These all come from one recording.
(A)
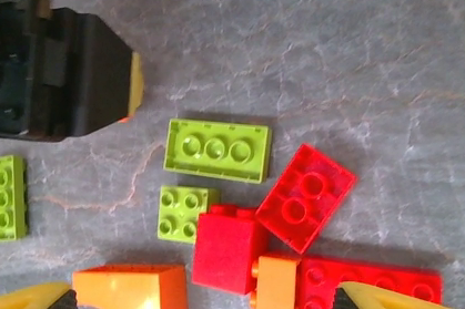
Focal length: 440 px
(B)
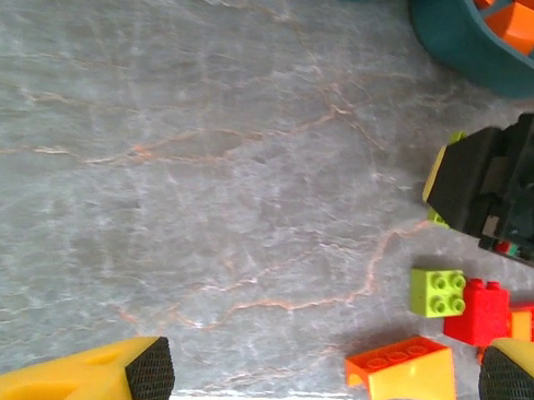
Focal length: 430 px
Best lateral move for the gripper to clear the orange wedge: left.
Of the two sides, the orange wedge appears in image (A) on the left.
